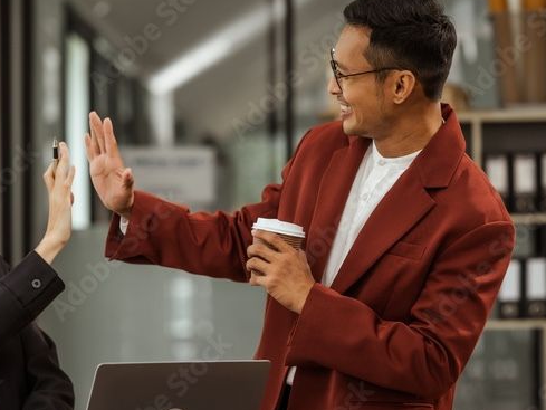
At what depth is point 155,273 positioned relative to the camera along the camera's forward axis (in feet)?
37.1

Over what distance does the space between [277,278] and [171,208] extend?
0.62 m

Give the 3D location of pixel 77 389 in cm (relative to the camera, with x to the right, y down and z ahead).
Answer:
(-82, 77, 1141)

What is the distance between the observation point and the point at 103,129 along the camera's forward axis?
4.87 m

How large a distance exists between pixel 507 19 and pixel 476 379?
1.72m

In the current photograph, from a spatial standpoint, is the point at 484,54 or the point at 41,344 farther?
the point at 484,54

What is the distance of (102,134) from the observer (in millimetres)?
4869

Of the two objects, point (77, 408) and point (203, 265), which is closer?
point (203, 265)

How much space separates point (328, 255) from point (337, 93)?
0.93 feet

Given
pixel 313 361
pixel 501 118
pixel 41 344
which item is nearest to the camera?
pixel 313 361

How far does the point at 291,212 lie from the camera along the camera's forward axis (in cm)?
488

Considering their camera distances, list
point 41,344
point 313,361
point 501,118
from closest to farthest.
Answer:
point 313,361, point 41,344, point 501,118

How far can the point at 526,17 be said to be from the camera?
9.84 meters

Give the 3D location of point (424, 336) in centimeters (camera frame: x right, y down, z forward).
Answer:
(24, 21, 434)

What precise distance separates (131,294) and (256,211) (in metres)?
6.22

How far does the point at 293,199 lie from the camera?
194 inches

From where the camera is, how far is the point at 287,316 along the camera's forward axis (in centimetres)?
466

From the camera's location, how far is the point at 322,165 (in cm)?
489

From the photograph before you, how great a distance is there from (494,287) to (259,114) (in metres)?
6.97

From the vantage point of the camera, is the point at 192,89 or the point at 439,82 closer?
the point at 439,82

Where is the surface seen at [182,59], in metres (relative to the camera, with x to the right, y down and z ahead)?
(-0.38, -0.61, 11.40)

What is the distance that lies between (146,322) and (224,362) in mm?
7479

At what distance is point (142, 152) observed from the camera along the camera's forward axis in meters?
11.4
